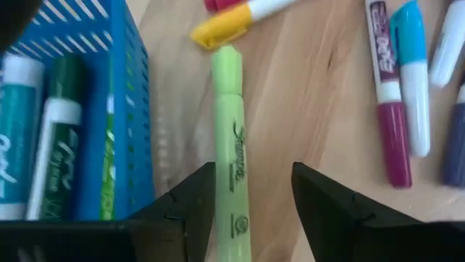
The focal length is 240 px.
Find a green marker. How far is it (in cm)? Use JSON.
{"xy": [231, 202], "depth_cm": 11.9}
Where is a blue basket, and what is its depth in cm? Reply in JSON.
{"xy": [88, 28], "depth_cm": 12.1}
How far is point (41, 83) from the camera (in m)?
0.135
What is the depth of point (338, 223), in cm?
6.9
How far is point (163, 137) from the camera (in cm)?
14.2
